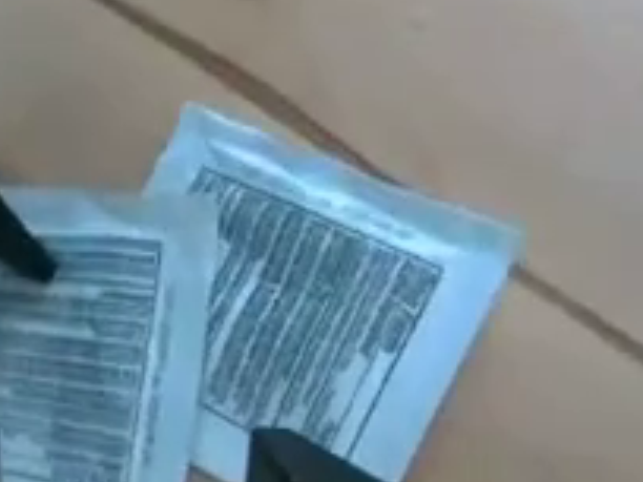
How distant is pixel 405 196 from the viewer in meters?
0.160

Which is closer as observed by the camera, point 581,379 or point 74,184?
point 581,379

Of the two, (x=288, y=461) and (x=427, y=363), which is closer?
(x=288, y=461)

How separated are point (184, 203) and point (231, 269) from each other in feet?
0.045

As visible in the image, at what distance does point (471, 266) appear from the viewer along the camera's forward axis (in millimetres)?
156

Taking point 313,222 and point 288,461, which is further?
point 313,222

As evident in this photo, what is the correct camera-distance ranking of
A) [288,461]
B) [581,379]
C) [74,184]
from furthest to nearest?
[74,184]
[581,379]
[288,461]

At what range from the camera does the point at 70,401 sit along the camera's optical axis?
16.4 centimetres

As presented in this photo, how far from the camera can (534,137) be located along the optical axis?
158 millimetres

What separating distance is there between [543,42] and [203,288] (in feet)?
0.196

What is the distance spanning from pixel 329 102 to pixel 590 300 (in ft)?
0.154

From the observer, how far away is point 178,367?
0.161 meters

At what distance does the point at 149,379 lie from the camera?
16.1cm

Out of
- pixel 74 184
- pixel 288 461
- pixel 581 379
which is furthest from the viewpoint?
pixel 74 184

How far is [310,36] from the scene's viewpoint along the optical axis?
0.168 meters

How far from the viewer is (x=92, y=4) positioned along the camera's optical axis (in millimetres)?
178

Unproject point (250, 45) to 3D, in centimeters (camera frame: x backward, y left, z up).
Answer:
(-17.0, 1.2, 3.1)

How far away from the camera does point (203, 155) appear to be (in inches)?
6.60

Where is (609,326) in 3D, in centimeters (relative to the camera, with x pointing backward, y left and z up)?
(-15.1, -3.7, -1.2)

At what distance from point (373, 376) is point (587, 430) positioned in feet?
0.093

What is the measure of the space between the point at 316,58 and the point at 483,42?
0.024 meters

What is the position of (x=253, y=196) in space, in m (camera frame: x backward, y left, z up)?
(-0.164, 0.011, 0.007)

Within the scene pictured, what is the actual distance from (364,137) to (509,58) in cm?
2.2
